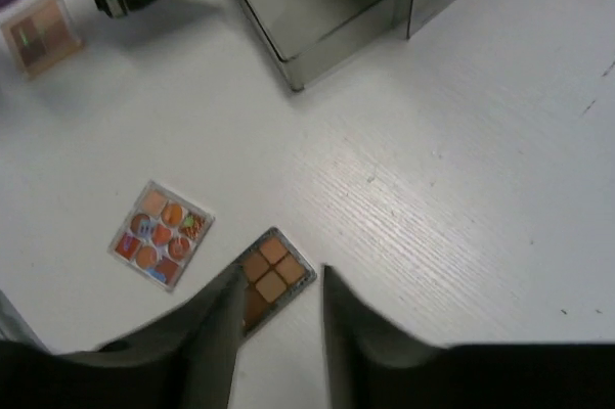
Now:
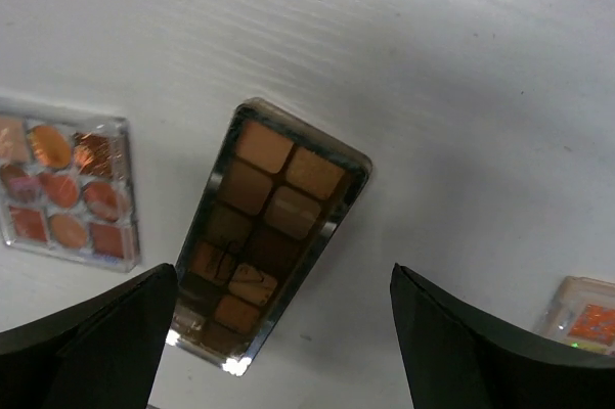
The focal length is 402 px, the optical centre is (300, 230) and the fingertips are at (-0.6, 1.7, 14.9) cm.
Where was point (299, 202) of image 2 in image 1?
[277, 281]
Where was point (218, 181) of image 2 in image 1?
[243, 258]
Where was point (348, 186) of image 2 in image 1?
[303, 279]
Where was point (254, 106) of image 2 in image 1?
[277, 229]
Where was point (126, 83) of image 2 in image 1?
[225, 204]
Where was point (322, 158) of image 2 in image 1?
[297, 263]
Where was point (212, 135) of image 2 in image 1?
[248, 239]
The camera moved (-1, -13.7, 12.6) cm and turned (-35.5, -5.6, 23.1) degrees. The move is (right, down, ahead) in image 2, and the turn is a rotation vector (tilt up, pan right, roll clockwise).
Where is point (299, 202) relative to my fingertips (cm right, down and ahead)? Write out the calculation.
Match in image 1: (277, 281)
Lens distortion: small
Corrected for the turn = (277, 281) rotated by (35.5, 5.6, -23.1) degrees = (285, 19)
Disparity in y = 19 − 202 = -183 px
Pixels from centre = 19 − 230 = -211 px
Depth = (focal length × move down − pixels from centre × move ahead) / disparity = (402 × (-13.7) − (-211) × 12.6) / (-183) = (-5507.4 − (-2658.6)) / (-183) = -2848.8 / (-183) = 15.6 cm
Right of the camera = (x − centre x) × depth / focal length = (299 − 300) × 15.6 / 402 = 0.0 cm
Down from the camera = (y − centre y) × depth / focal length = (202 − 230) × 15.6 / 402 = -1.1 cm
From the fingertips = (right, down, depth) − fingertips = (0.0, -1.1, 15.6) − (-0.6, 1.7, 14.9) = (0.6, -2.8, 0.7) cm
Would the fingertips close on that exact spot? no
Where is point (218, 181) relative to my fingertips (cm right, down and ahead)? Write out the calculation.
Match in image 1: (243, 258)
Lens distortion: small
Corrected for the turn = (243, 258) rotated by (35.5, 5.6, -23.1) degrees = (239, 9)
Disparity in y = 9 − 181 = -172 px
Pixels from centre = 9 − 230 = -221 px
Depth = (focal length × move down − pixels from centre × move ahead) / disparity = (402 × (-13.7) − (-221) × 12.6) / (-172) = (-5507.4 − (-2784.6)) / (-172) = -2722.8 / (-172) = 15.8 cm
Right of the camera = (x − centre x) × depth / focal length = (218 − 300) × 15.8 / 402 = -3.2 cm
Down from the camera = (y − centre y) × depth / focal length = (181 − 230) × 15.8 / 402 = -1.9 cm
From the fingertips = (right, down, depth) − fingertips = (-3.2, -1.9, 15.8) − (-0.6, 1.7, 14.9) = (-2.6, -3.6, 0.9) cm
Would the fingertips close on that exact spot? no
